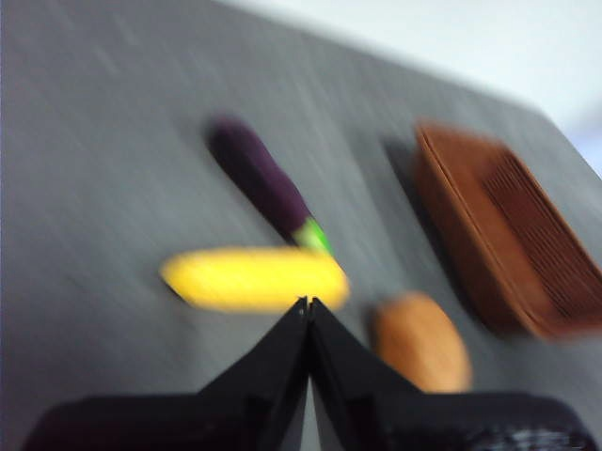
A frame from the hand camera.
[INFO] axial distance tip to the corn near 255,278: 15 centimetres.
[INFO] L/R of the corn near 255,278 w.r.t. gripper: Left.
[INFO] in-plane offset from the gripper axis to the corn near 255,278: 4 centimetres to the left / 6 centimetres down.
